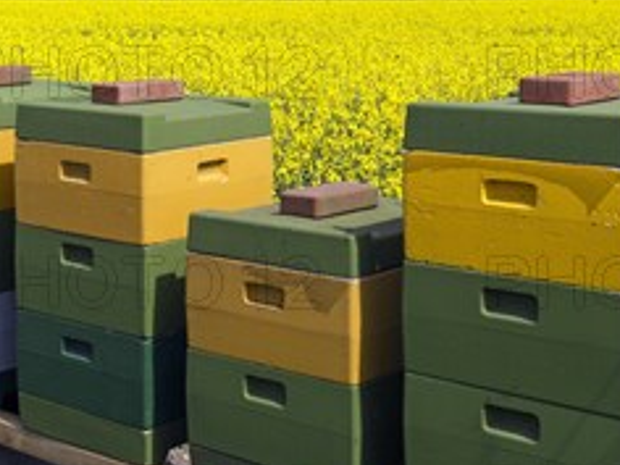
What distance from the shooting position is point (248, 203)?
5253mm

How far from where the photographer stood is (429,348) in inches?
160

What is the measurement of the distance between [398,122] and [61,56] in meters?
9.94

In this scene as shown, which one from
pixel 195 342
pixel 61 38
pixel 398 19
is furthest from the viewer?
pixel 398 19

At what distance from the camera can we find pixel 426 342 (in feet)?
13.3

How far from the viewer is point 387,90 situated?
1161 cm

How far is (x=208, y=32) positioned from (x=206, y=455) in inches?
740

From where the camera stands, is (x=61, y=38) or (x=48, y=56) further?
(x=61, y=38)

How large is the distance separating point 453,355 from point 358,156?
534cm

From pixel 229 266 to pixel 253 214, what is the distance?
25cm

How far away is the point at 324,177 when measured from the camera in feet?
29.8

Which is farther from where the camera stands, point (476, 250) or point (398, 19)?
point (398, 19)

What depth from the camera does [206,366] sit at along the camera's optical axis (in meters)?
4.66

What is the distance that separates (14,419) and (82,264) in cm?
94

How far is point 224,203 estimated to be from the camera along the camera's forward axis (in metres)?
5.10

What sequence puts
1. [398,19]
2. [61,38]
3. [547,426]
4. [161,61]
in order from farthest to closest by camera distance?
[398,19] → [61,38] → [161,61] → [547,426]

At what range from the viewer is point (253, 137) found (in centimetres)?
526

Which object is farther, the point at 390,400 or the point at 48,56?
the point at 48,56

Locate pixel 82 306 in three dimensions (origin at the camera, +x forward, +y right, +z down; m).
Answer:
(5.05, -0.90, 0.29)

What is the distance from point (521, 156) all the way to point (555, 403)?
2.37ft

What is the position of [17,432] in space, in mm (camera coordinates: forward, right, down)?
(5433, -1243, 846)

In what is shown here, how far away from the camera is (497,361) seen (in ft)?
12.9

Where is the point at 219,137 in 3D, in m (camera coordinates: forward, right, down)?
(5.06, -0.36, -0.37)
